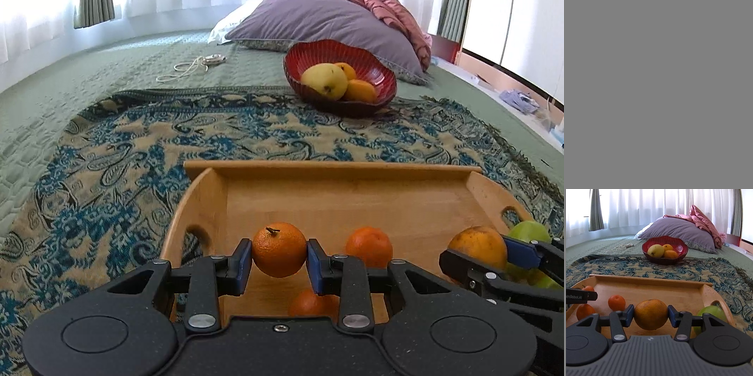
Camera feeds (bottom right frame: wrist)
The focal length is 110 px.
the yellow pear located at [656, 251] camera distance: 43 cm
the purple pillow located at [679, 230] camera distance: 78 cm
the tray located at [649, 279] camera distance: 28 cm
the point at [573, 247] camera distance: 94 cm
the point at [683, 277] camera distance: 35 cm
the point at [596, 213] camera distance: 114 cm
